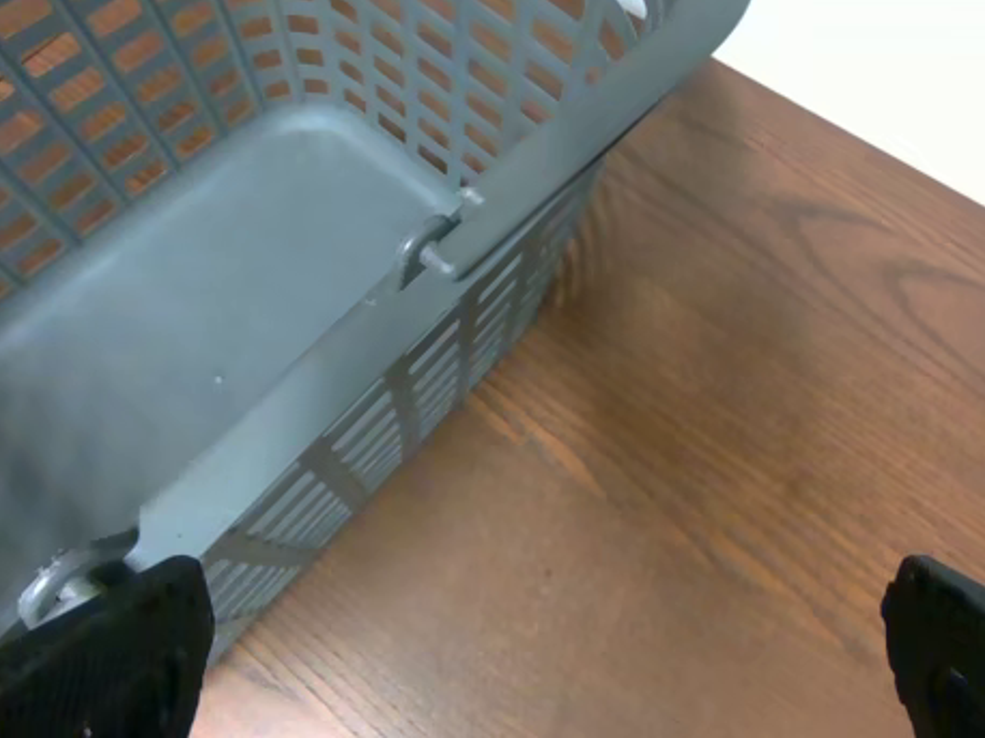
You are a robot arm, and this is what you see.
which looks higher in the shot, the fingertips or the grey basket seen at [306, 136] the grey basket seen at [306, 136]
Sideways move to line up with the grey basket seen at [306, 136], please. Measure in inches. 6in to the left
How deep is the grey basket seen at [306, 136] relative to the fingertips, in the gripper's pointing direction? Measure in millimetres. 414mm
